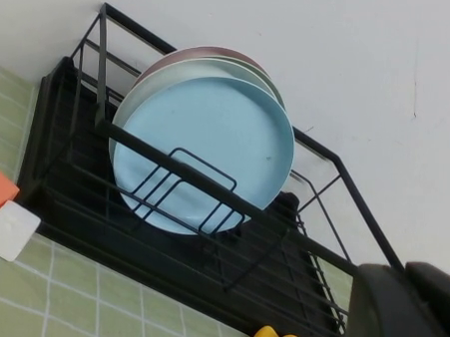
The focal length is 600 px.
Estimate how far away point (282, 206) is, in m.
0.91
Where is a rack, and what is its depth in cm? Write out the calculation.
Location: (268, 279)
Edge pixels: (39, 95), (329, 286)
Apparent span = √((329 - 39)² + (286 - 95)²) = 347 px
Physical span ≈ 45.2 cm
Depth = focal length × physical span / apparent span = 600 × 45.2 / 347 = 78.2 cm
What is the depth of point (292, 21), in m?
0.76
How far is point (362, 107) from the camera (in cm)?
82.8
